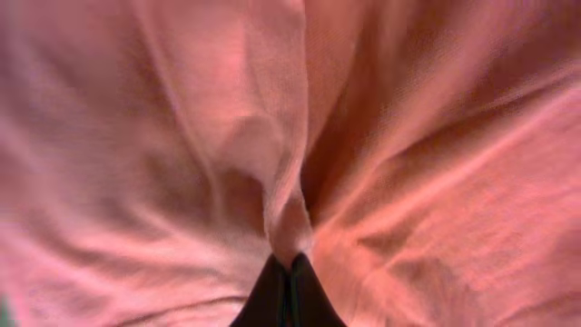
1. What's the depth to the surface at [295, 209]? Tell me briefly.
It's roughly 10.1 cm from the lens.
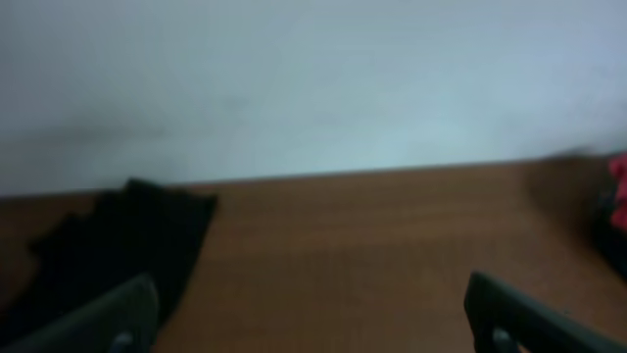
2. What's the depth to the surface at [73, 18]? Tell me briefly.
It's roughly 34.5 cm from the lens.
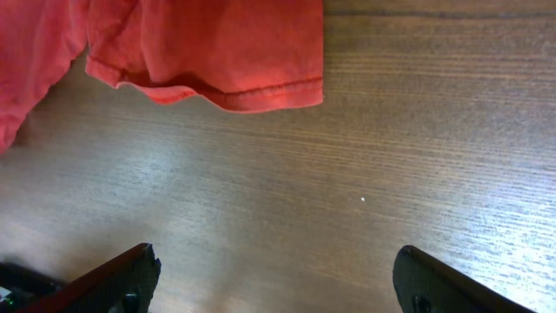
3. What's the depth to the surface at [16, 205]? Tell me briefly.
It's roughly 36.3 cm from the lens.
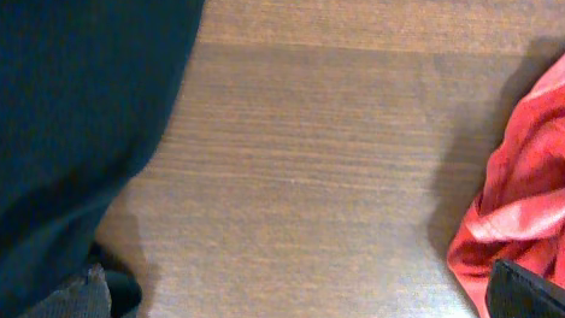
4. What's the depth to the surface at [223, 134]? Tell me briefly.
It's roughly 28.9 cm from the lens.
